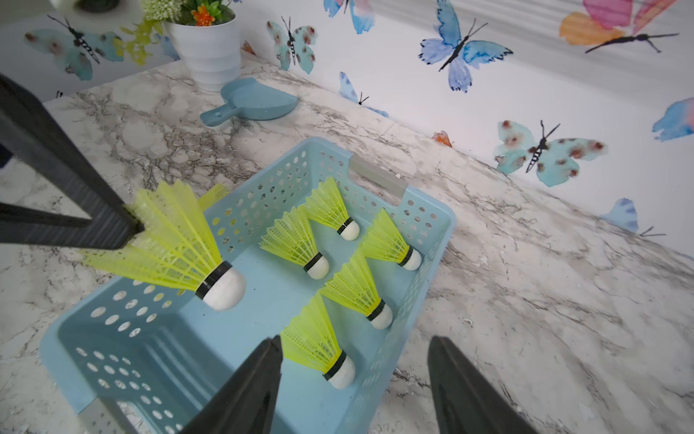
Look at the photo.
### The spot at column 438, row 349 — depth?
3.6 inches

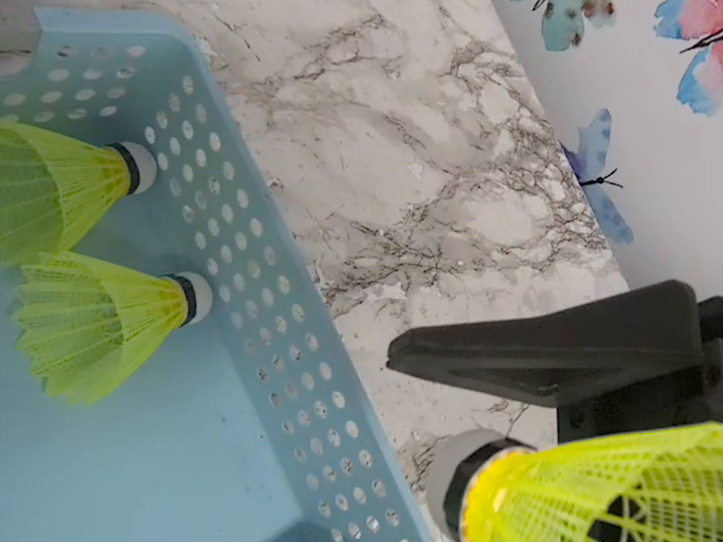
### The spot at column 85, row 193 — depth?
13.5 inches

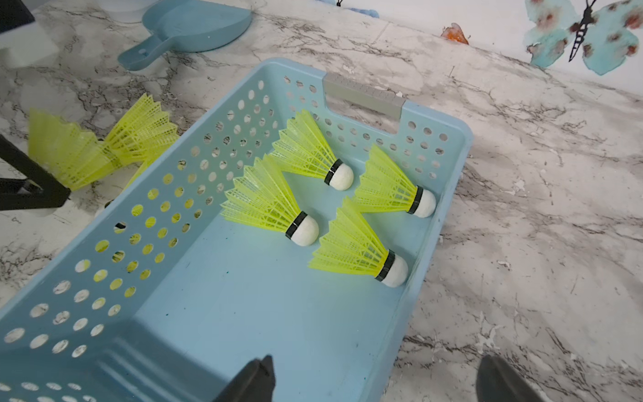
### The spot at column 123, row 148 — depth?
12.7 inches

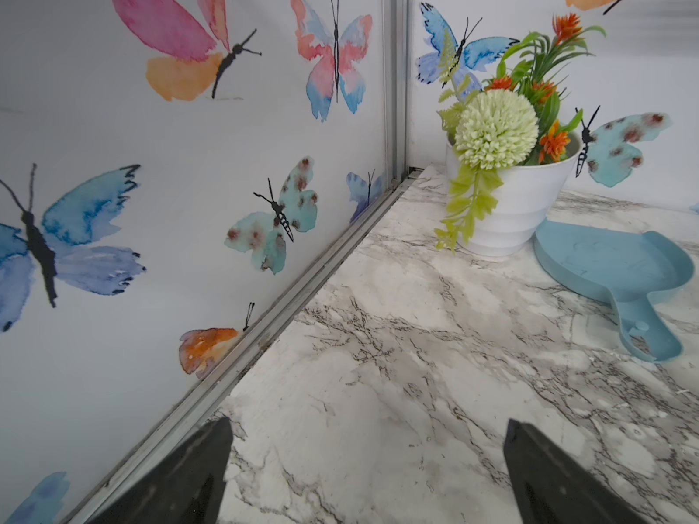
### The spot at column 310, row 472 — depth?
8.3 inches

